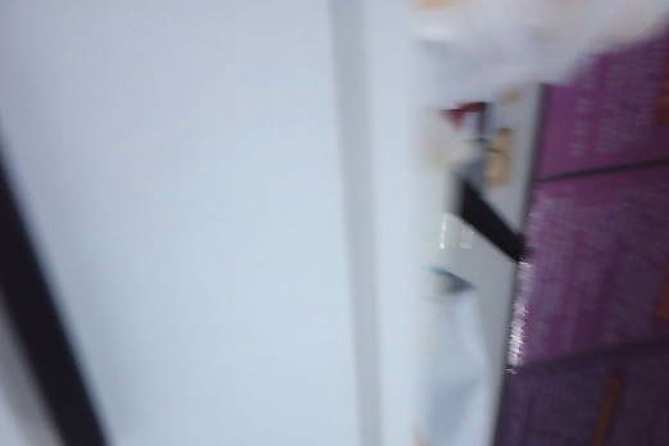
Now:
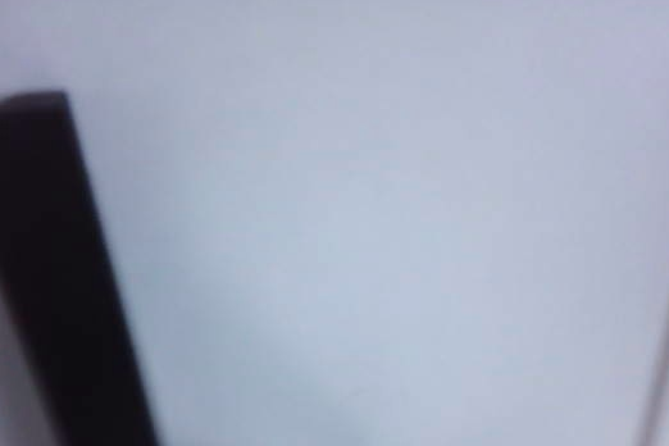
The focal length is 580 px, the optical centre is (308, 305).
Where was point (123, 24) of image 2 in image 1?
out of view
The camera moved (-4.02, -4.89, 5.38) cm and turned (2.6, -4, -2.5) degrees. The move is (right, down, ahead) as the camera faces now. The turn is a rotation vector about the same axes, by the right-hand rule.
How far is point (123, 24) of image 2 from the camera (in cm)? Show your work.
In image 1: out of view, so can't triangulate
Depth by eye ≈ 6.8 cm
